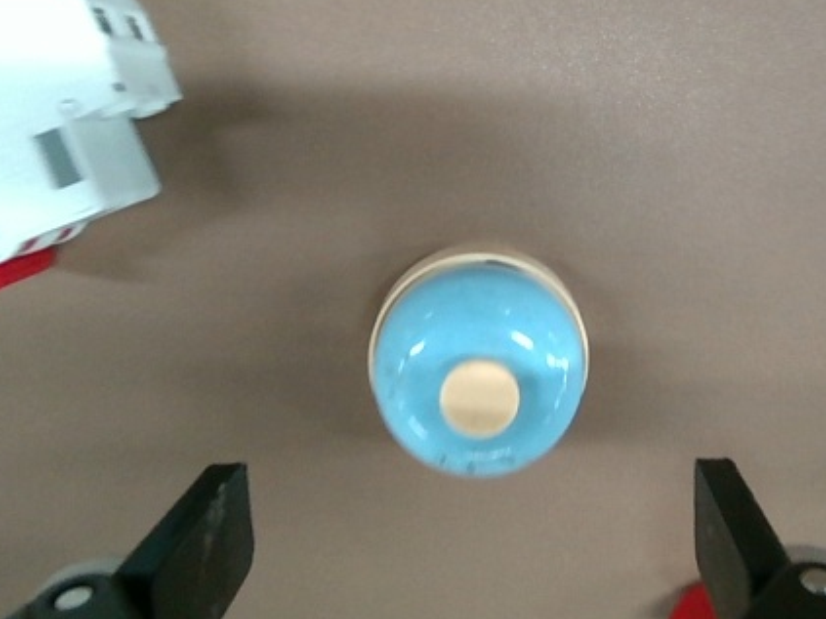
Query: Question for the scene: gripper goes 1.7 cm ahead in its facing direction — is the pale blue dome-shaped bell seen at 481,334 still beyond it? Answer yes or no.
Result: Yes
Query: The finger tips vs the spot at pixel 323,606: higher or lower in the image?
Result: Higher
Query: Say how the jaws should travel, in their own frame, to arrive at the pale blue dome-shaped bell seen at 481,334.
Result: 0.1 cm to the right / 2.2 cm up / 3.2 cm forward
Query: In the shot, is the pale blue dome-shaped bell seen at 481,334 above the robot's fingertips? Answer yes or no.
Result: Yes
